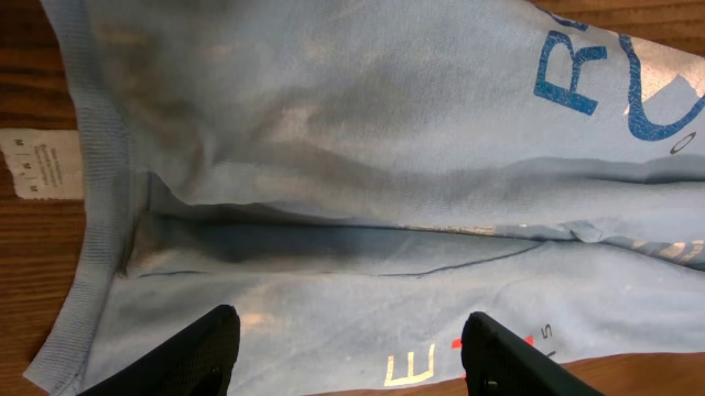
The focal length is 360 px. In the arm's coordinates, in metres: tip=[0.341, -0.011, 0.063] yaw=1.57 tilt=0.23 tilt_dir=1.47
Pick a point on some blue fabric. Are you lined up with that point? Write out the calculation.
Blue fabric: pixel (364, 165)
Spot straight below the gripper: (318, 212)
Error right in the image ≈ 0.018 m
Error up in the image ≈ 0.021 m
Image right, in the arm's axes = (cos(yaw), sin(yaw)) = (cos(1.57), sin(1.57)) = (0.001, 1.000)
Image up, in the arm's axes = (-sin(yaw), cos(yaw)) = (-1.000, 0.001)
Move = error right × image right + error up × image up = 0.018 × (0.001, 1.000) + 0.021 × (-1.000, 0.001) = (-0.021, 0.018) m
Target = tip + move = (0.341, -0.011) + (-0.021, 0.018) = (0.320, 0.007) m
Distance to move = √((-0.021)² + 0.018²) = 0.028 m
Lined up (within 0.02 m)? 0.028 ≥ 0.02, so no
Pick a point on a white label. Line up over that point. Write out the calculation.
White label: pixel (40, 163)
Spot straight below the gripper: (318, 212)
Error right in the image ≈ -0.098 m
Error up in the image ≈ 0.026 m
Image right, in the arm's axes = (cos(yaw), sin(yaw)) = (cos(1.57), sin(1.57)) = (0.001, 1.000)
Image up, in the arm's axes = (-sin(yaw), cos(yaw)) = (-1.000, 0.001)
Move = error right × image right + error up × image up = -0.098 × (0.001, 1.000) + 0.026 × (-1.000, 0.001) = (-0.026, -0.098) m
Target = tip + move = (0.341, -0.011) + (-0.026, -0.098) = (0.315, -0.109) m
Distance to move = √((-0.026)² + (-0.098)²) = 0.101 m
Lined up already (within 0.02 m)? 0.101 ≥ 0.02, so no
